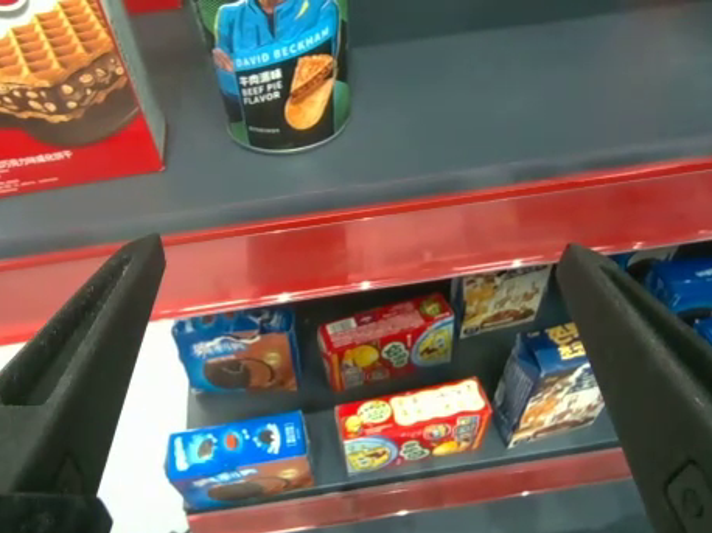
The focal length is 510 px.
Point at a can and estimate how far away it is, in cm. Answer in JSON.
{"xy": [277, 39], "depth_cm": 20.3}
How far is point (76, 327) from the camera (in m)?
0.09
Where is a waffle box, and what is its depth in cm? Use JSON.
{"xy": [6, 72], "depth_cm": 19.3}
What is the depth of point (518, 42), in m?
0.30
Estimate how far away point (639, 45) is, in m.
0.29
